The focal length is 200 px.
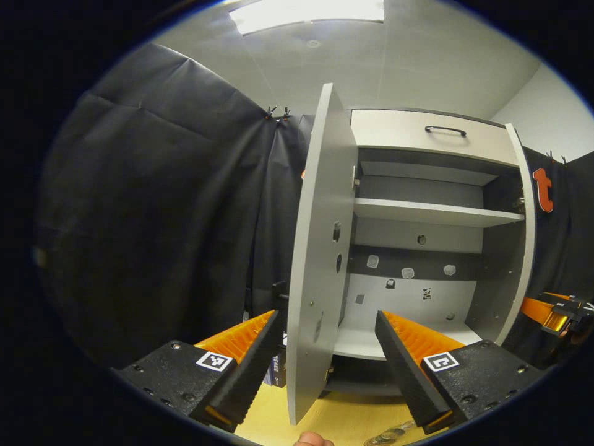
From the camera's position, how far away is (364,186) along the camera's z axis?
67.5 centimetres

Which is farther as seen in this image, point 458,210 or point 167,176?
point 167,176

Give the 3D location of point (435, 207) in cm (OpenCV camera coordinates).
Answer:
(30.8, -4.1, 36.5)

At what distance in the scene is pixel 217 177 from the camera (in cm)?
58.0

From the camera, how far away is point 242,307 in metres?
0.686

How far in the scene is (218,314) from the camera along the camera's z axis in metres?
0.602

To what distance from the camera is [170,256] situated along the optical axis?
0.458 metres

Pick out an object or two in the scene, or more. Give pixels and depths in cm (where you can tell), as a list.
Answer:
- grey cabinet (429,214)
- wooden table (349,418)
- black handle (445,130): 30.7 cm

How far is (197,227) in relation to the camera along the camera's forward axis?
538 mm

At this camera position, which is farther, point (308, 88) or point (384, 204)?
point (308, 88)

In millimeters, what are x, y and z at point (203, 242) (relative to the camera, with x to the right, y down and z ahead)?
(-290, 66, 562)

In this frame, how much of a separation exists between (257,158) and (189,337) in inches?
30.71

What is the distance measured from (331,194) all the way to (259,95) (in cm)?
237.1

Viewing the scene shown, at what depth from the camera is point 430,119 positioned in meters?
0.321

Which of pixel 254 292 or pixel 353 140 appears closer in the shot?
pixel 353 140

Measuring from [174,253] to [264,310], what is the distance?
447 millimetres

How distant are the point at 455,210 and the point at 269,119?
85.0 cm

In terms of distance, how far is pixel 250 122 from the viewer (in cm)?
68.6
